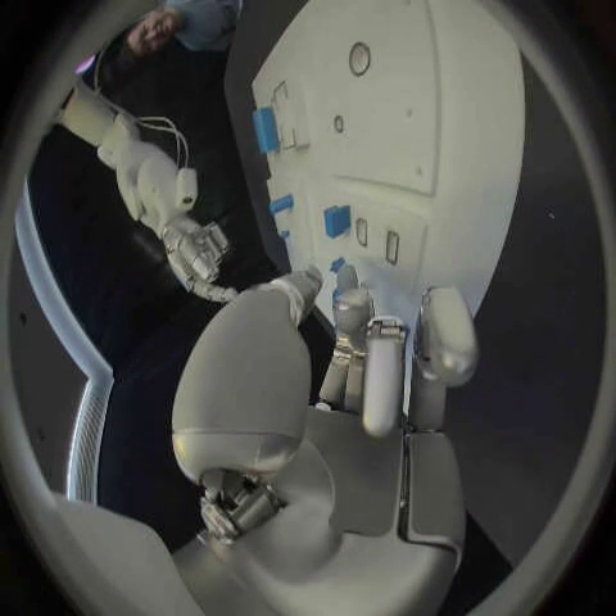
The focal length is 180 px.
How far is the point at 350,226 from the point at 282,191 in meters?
0.164

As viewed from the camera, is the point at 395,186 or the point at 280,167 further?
the point at 280,167

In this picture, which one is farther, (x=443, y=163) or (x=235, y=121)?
(x=235, y=121)

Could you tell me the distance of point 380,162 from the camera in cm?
10.9

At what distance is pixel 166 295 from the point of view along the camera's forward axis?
1037mm

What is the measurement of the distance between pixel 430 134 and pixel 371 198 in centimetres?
7.0

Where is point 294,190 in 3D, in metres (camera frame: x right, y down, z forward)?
(-0.027, -0.141, 0.242)

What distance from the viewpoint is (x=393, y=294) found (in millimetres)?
165

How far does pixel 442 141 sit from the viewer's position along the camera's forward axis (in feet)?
0.227

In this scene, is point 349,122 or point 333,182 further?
point 333,182

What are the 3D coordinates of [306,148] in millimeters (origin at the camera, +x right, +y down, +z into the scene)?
(-8, -157, 182)

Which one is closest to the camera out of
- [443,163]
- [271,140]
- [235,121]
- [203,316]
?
[443,163]

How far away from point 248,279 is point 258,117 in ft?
3.259

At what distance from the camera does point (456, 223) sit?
8.5 centimetres

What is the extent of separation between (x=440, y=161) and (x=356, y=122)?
7.2cm

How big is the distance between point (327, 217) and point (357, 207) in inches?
1.19

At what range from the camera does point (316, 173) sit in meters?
0.188

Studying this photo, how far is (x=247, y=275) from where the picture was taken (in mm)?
1143

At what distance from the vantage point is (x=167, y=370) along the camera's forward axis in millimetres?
763

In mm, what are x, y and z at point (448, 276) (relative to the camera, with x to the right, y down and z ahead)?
(101, -18, 104)

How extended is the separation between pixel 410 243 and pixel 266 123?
0.241m

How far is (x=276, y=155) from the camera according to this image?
9.98 inches

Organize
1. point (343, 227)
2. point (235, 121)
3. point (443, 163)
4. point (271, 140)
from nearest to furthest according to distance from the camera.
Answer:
1. point (443, 163)
2. point (343, 227)
3. point (271, 140)
4. point (235, 121)
